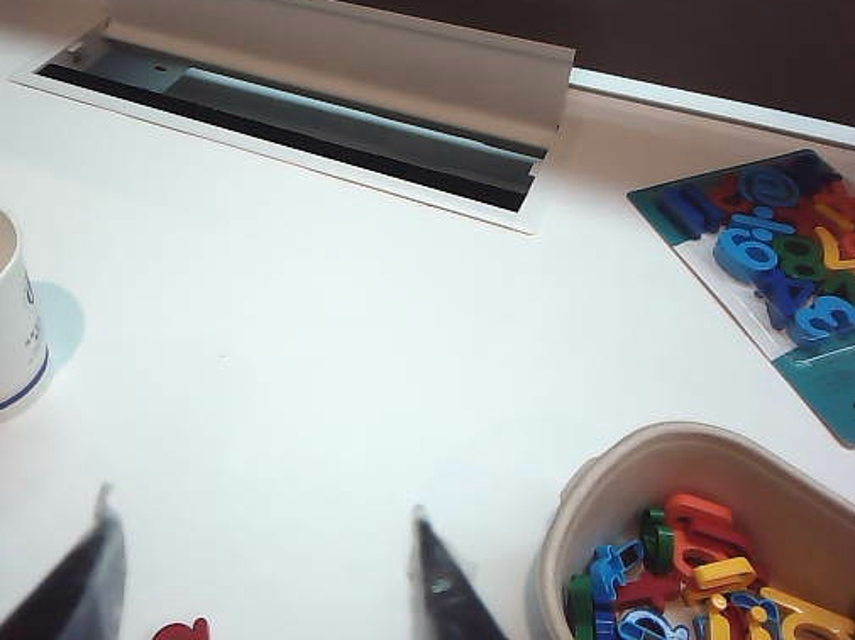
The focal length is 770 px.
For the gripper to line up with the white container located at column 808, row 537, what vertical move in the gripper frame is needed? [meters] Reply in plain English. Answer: Go 0.157 m down.
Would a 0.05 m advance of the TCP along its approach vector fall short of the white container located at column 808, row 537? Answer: Yes
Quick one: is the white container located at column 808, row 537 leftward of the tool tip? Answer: No
